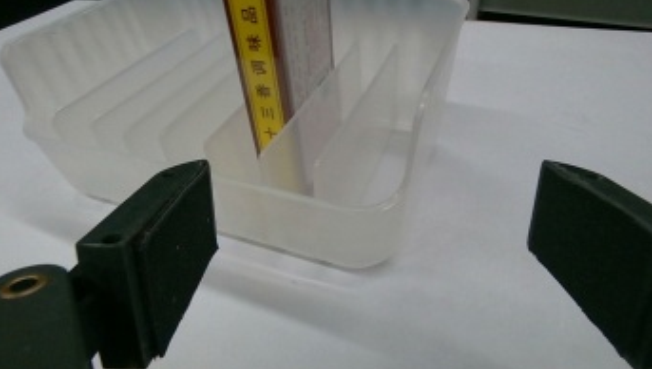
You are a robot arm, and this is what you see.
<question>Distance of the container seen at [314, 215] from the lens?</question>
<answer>18.0 centimetres.</answer>
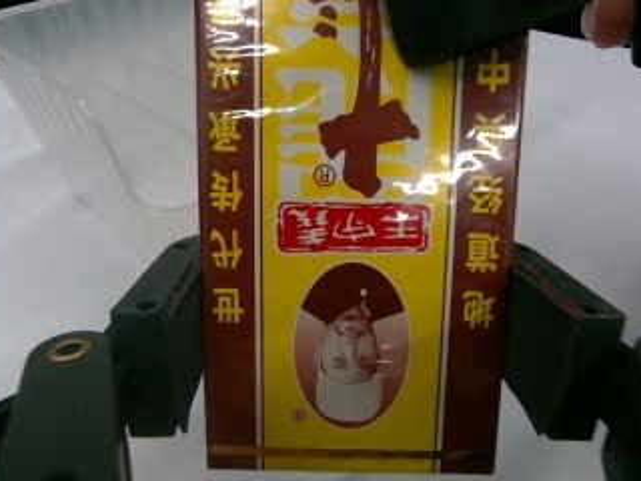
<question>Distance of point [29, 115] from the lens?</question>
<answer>20.2 centimetres.</answer>
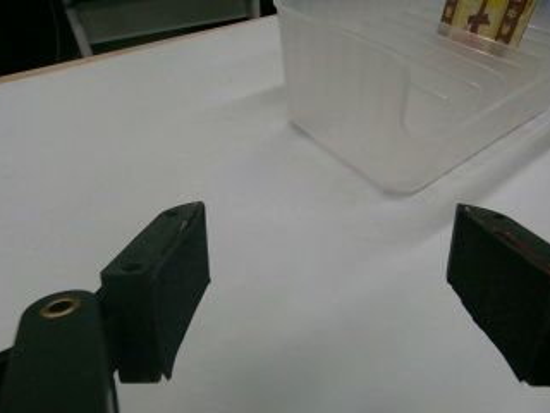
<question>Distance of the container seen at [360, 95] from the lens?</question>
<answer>21.5 centimetres.</answer>
